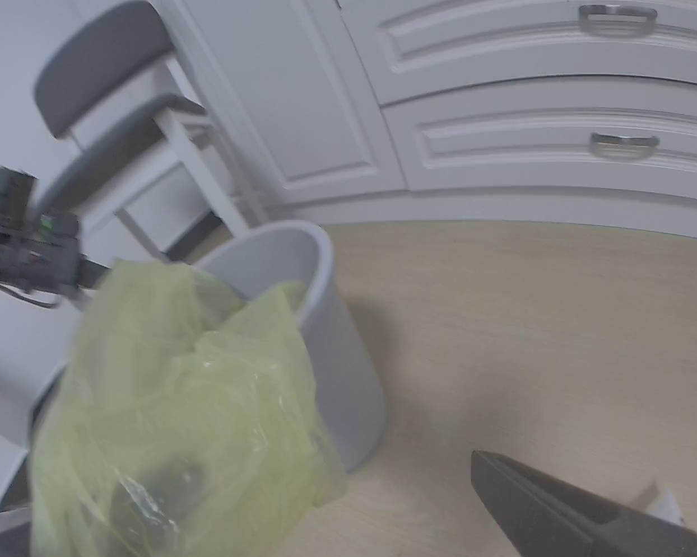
- Of pixel <368, 389> and pixel <87, 221>, which lies nearer to the camera?
- Pixel <368, 389>
- Can you tell me which is farther away, pixel <540, 463> or pixel <293, 127>?
- Pixel <293, 127>
- Which one's nearer, pixel <363, 277> or pixel <473, 527>?
- Pixel <473, 527>
- How far into the scene is pixel <551, 446>, counting from the camera?
- About 239 mm
- What's the as-the-crow-flies distance from pixel <363, 277> to pixel <551, 446>?
- About 426 mm
- Work out how far pixel <540, 463> is from pixel <473, 527>.
- About 96 mm
- From pixel <368, 389>, how far is pixel <87, 221>?
- About 477 mm
